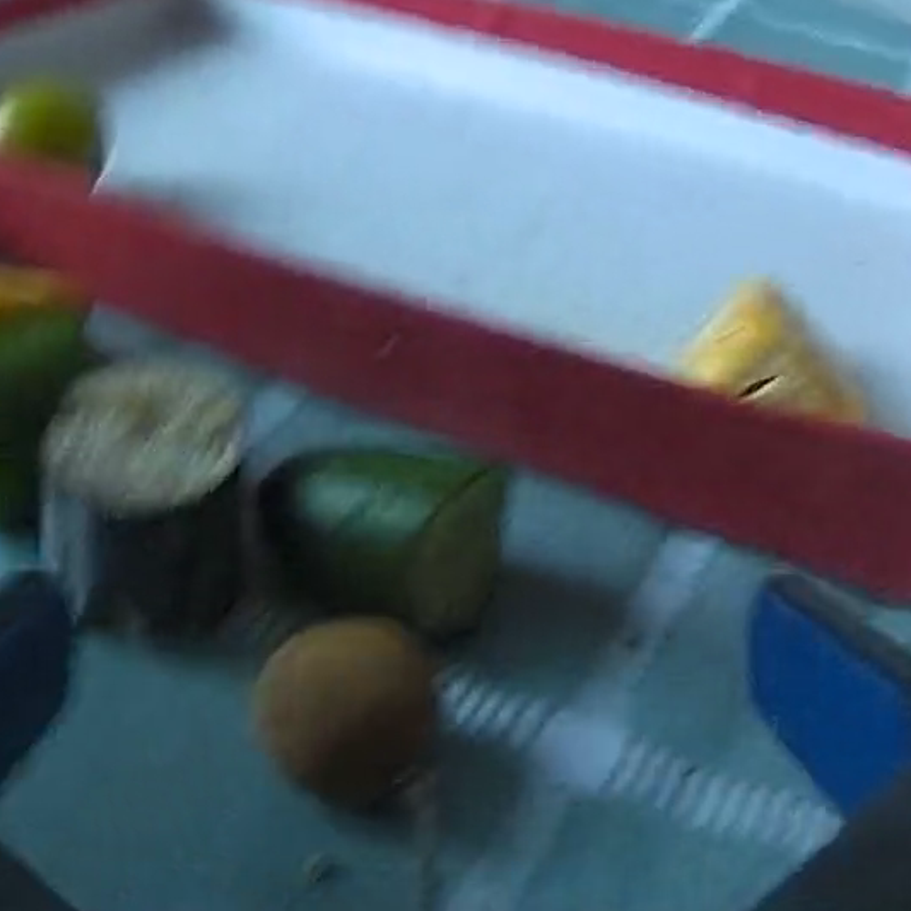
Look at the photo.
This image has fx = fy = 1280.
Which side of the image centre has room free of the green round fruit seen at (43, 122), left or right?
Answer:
Right
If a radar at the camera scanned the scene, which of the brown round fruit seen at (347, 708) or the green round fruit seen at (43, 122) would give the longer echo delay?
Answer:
The green round fruit
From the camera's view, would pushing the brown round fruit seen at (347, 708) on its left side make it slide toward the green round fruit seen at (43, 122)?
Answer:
No
